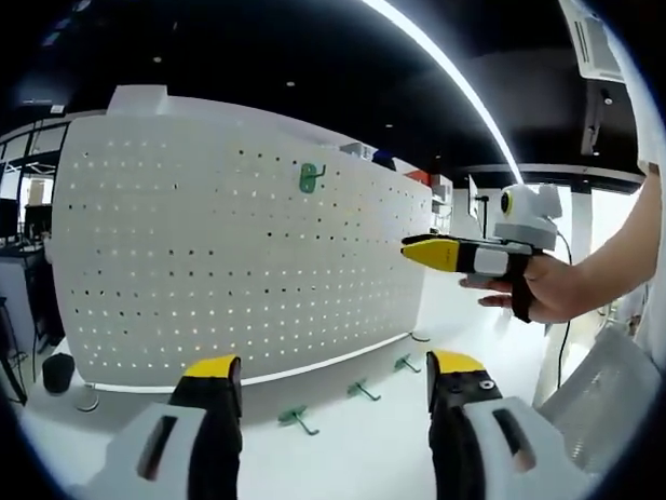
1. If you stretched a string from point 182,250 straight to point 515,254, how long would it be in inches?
It comes to 13.9 in.
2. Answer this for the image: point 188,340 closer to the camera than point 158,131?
no
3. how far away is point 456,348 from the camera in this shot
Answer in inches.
Depth: 17.6 in.
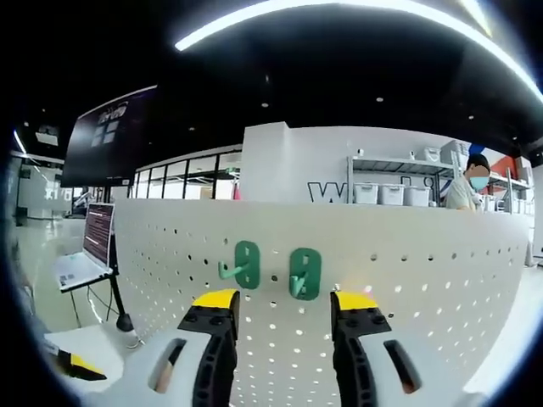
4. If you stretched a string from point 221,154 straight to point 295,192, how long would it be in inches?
It comes to 79.5 in.
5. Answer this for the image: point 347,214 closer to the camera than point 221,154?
yes
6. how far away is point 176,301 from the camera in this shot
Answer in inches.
Depth: 7.4 in.
